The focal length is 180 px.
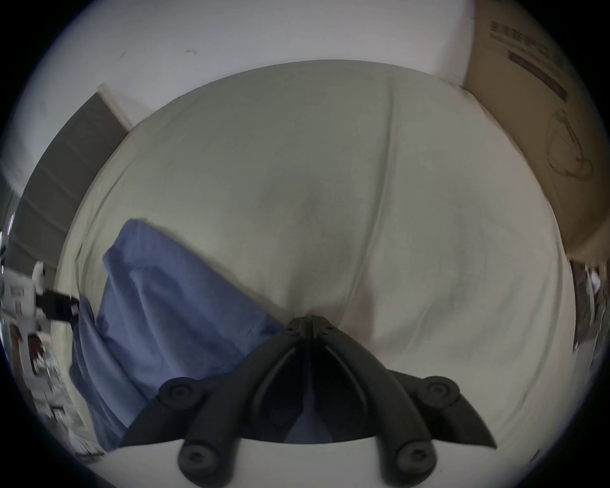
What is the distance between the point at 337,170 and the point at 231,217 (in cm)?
8.8

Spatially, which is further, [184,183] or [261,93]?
[261,93]

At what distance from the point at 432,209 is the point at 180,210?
8.22 inches

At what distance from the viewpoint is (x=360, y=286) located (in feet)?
0.316

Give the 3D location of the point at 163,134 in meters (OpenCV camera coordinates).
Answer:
(-0.280, -0.218, 0.241)

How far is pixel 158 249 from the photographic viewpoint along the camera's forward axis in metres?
0.117

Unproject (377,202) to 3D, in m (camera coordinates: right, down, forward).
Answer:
(0.050, -0.029, 0.116)

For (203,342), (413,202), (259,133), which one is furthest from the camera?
(259,133)

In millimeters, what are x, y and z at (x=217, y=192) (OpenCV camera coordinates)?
(-75, -44, 139)

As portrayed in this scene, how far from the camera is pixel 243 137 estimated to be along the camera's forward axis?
169mm

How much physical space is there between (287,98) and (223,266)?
9.49 inches

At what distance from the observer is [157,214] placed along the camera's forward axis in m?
0.143

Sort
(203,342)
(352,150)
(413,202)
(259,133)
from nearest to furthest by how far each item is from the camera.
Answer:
(203,342) → (413,202) → (352,150) → (259,133)

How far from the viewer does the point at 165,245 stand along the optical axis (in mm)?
117

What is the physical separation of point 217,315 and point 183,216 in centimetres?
9.5

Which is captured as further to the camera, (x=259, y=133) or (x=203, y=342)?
(x=259, y=133)

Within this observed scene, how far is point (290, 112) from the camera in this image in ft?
0.590

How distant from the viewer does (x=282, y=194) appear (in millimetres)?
128

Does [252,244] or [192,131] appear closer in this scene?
[252,244]

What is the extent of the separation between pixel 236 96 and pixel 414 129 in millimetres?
299

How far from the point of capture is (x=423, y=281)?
0.092 metres

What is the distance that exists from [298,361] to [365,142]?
6.86 inches

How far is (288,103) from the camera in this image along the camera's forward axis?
7.57 inches
